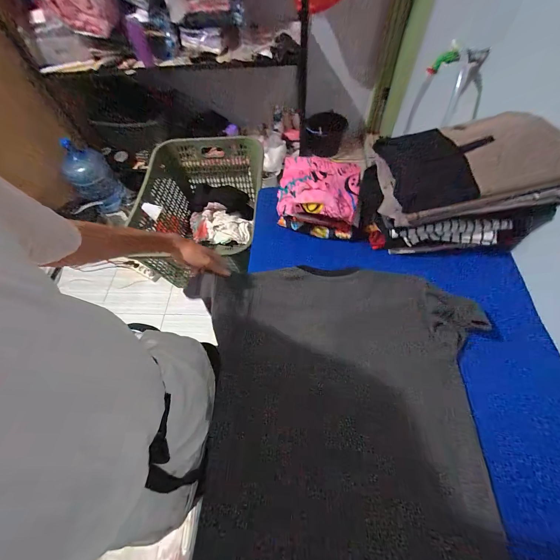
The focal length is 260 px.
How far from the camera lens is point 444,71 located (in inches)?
28.82

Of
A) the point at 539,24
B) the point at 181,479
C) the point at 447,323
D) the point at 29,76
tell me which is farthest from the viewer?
the point at 29,76

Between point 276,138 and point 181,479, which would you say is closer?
point 181,479

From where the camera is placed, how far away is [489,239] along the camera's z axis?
579 millimetres

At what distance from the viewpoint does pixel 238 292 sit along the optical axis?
0.613m

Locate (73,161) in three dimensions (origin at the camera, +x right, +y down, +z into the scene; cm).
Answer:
(-131.8, -76.0, 163.6)

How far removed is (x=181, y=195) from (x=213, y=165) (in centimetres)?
20.4

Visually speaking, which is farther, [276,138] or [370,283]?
[276,138]

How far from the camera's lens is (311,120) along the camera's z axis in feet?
6.945

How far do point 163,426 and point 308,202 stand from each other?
1.774 feet

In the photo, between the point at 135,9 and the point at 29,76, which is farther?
the point at 29,76

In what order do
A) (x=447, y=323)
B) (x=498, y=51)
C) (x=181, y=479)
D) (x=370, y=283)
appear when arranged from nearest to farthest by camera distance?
(x=181, y=479) → (x=447, y=323) → (x=370, y=283) → (x=498, y=51)

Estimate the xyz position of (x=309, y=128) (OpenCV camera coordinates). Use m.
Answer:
(0.248, -1.298, 2.190)

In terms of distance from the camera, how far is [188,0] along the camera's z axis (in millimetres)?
1267

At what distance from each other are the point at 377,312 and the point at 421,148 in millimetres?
391

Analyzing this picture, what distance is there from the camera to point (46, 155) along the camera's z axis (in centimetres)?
158.6

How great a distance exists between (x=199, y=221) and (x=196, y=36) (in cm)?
107.3

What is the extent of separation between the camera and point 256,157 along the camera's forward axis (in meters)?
1.038

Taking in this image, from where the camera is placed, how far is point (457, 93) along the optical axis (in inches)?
31.58

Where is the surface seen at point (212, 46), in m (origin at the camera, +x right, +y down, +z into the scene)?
(-0.363, -1.266, 1.386)

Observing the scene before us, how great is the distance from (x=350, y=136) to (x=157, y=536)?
245.6cm

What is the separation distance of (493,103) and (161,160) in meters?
1.317

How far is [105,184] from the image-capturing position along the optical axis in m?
1.729
